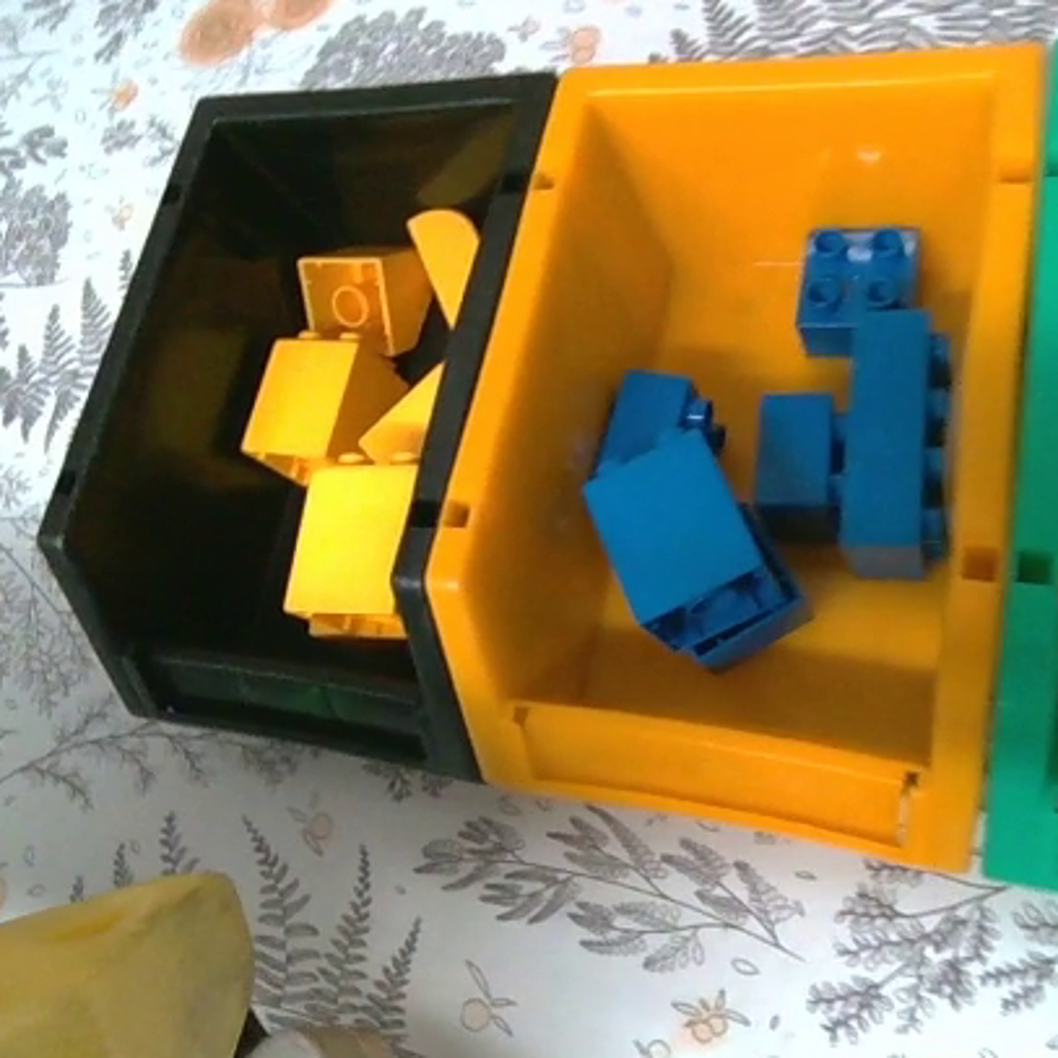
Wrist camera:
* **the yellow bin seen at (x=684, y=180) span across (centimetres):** 12
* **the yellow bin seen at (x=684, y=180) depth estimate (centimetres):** 28
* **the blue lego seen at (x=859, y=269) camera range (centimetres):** 28
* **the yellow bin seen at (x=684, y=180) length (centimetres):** 18
